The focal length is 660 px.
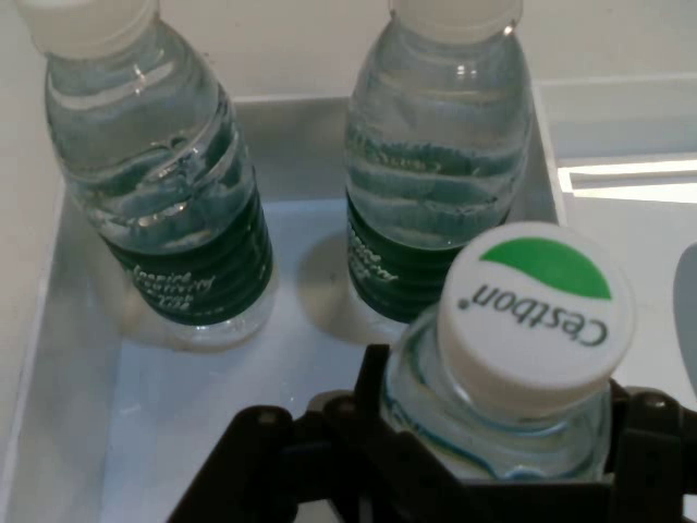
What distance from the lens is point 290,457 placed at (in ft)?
0.42

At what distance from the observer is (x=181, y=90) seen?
7.45 inches

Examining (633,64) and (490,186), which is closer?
(490,186)

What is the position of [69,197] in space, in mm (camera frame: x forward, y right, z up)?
(266, -112, 25)

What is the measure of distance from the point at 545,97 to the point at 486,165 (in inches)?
4.15

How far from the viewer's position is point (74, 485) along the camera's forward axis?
257 millimetres

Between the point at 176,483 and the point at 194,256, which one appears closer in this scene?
the point at 194,256

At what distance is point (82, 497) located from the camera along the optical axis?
0.26 meters

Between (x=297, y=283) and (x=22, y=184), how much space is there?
16.9cm

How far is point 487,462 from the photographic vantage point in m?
0.14

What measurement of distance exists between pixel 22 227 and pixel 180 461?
0.524 feet

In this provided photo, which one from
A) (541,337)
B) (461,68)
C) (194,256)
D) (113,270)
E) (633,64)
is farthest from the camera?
(633,64)

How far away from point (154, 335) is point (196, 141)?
146 mm

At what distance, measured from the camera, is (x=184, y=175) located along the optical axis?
0.20m

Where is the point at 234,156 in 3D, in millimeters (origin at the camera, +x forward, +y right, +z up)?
(218, -38, 35)

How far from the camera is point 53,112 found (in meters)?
0.19

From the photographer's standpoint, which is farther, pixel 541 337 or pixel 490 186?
pixel 490 186

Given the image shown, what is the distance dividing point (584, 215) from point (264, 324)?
15.0 cm

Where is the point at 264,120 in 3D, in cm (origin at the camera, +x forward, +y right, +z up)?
(29.5, -3.8, 6.3)

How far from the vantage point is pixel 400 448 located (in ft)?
0.37

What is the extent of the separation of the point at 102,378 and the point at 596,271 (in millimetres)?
231

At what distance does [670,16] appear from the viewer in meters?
0.40

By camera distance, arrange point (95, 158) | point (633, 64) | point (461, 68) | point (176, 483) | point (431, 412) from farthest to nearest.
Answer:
1. point (633, 64)
2. point (176, 483)
3. point (95, 158)
4. point (461, 68)
5. point (431, 412)
